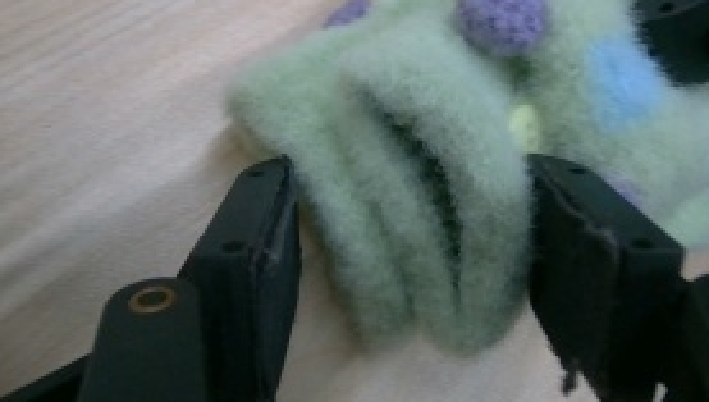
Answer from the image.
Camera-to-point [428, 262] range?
104 millimeters.
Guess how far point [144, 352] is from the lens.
58 millimeters.
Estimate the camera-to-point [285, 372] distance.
104 millimeters.
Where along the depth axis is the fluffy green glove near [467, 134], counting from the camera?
85 millimeters.
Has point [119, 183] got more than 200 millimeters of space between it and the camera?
No.
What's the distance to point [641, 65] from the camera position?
110 millimeters.
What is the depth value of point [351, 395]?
107 millimeters.
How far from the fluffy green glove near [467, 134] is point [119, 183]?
64 millimeters.
